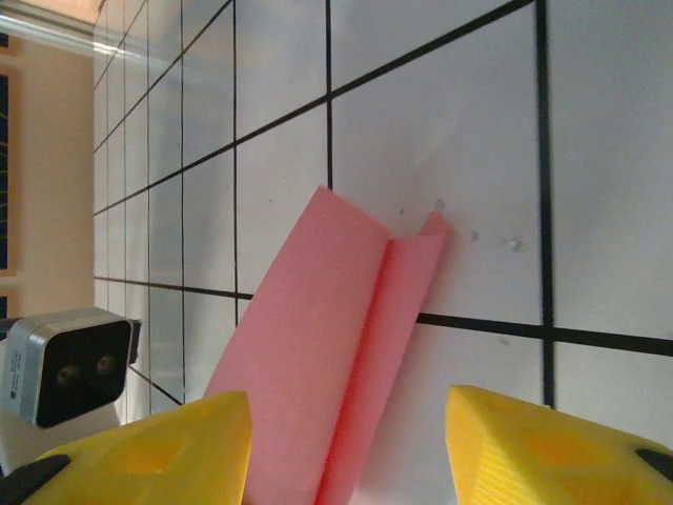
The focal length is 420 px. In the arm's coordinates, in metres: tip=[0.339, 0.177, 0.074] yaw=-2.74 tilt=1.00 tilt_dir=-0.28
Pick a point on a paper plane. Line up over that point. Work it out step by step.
Paper plane: pixel (315, 347)
Spot straight below the gripper: (495, 373)
Gap right in the image ≈ -0.054 m
Gap up in the image ≈ 0.008 m
Image right, in the arm's axes = (cos(yaw), sin(yaw)) = (cos(-2.74), sin(-2.74)) = (-0.920, -0.391)
Image up, in the arm's axes = (-sin(yaw), cos(yaw)) = (0.391, -0.920)
Move = gap right × image right + gap up × image up = -0.054 × (-0.920, -0.391) + 0.008 × (0.391, -0.920) = (0.053, 0.014) m
Target = tip + move = (0.339, 0.177) + (0.053, 0.014) = (0.392, 0.191) m
Distance to move = √(0.053² + 0.014²) = 0.055 m
Lined up already (within 0.02 m)? 0.055 ≥ 0.02, so no
